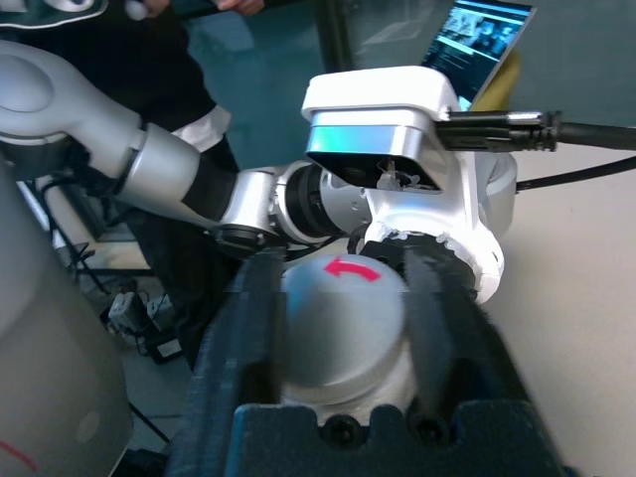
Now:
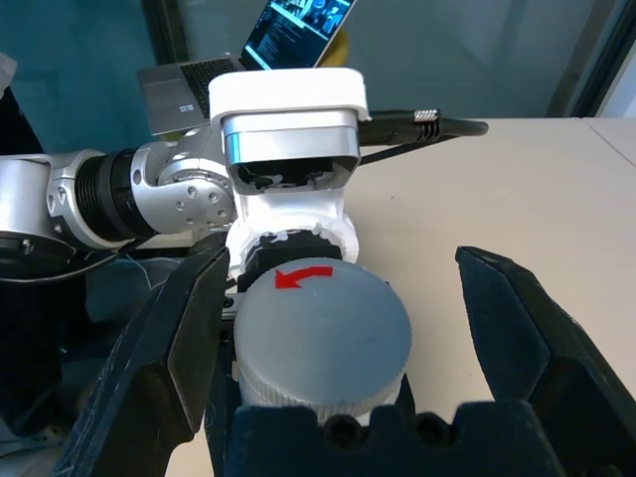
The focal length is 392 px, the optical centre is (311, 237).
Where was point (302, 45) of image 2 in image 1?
[470, 70]
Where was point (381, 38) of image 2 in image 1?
[560, 55]
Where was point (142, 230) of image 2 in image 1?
[329, 228]
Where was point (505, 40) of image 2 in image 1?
out of view
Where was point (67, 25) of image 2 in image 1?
[262, 82]
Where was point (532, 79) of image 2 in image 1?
out of view
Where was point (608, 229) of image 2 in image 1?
out of view
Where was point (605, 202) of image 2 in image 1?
out of view
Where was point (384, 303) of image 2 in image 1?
moved
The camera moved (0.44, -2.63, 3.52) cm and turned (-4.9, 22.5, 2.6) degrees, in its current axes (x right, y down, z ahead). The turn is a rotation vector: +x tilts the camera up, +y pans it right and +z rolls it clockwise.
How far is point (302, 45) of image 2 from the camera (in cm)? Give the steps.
Match in image 1: (470, 70)
Lens distortion: small
Without the rotation = (470, 70) rotated by (4.9, -22.5, -2.6) degrees = (303, 39)
Parallax in y = 39 - 45 = -6 px, too small to triangulate
Estimated depth: about 52.8 cm
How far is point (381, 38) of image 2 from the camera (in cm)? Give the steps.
Match in image 1: (560, 55)
Lens distortion: small
Without the rotation = (560, 55) rotated by (4.9, -22.5, -2.6) degrees = (377, 36)
Parallax in x = 377 - 381 = -4 px, too small to triangulate
Estimated depth: about 121.7 cm
